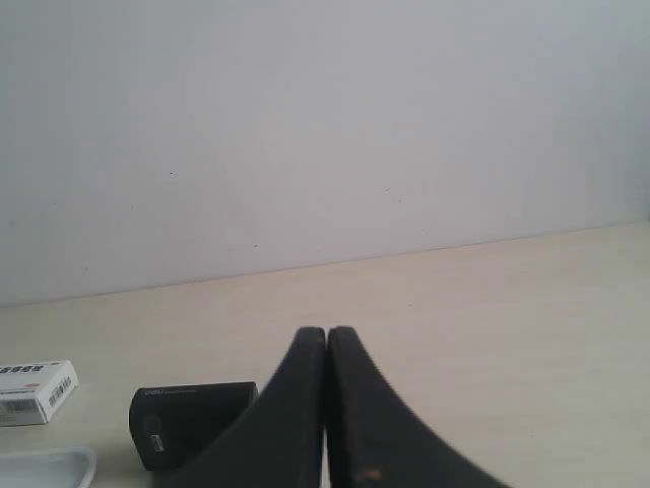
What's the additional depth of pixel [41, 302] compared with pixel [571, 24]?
About 14.6 cm
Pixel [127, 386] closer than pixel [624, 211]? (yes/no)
Yes
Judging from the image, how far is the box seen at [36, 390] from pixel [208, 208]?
About 30.8 cm
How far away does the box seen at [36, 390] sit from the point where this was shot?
About 51.2 cm
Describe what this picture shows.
A dark gripper points over a pale wooden surface in front of a plain light wall, with a white carton, a black object and the edge of a pale, rounded item at the lower left.
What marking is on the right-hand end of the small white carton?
A black barcode
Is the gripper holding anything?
No, the gripper doesn't appear to be holding anything.
